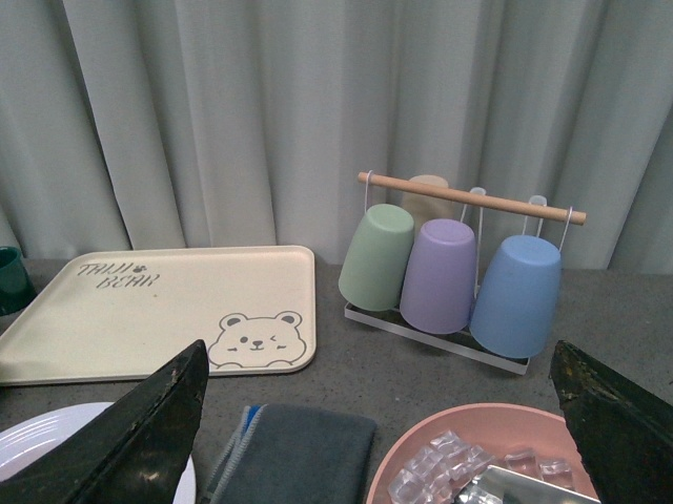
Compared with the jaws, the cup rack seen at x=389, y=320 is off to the right.
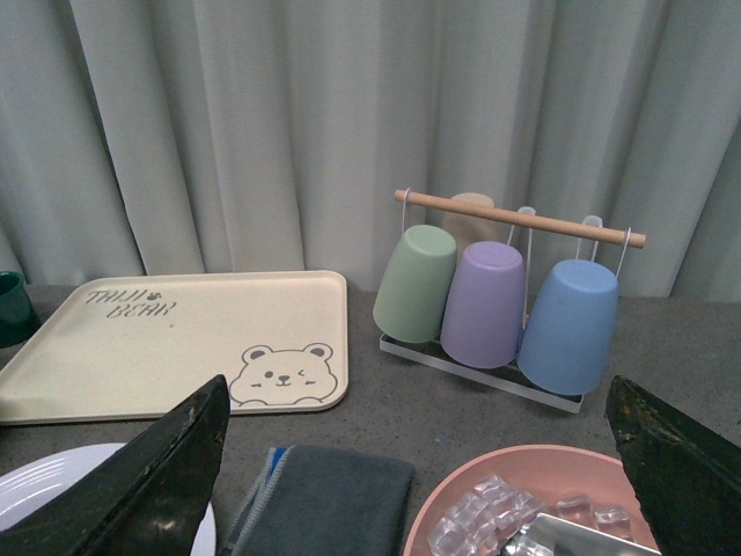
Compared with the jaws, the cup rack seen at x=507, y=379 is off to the right.
